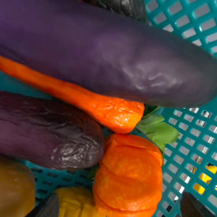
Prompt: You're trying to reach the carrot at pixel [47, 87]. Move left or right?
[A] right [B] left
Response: [B]

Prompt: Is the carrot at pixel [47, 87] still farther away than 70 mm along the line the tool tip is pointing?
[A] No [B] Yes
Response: [A]

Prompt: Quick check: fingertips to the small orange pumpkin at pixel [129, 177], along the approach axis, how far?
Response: 1.3 cm.

